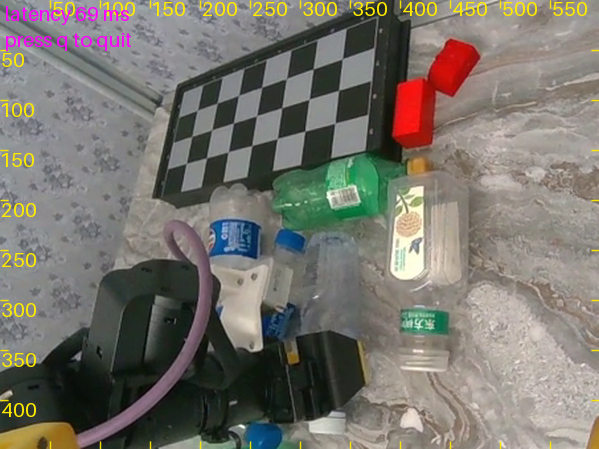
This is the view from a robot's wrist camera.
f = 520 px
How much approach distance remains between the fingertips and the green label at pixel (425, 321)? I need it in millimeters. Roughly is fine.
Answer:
278mm.
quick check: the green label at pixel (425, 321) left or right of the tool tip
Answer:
Right.
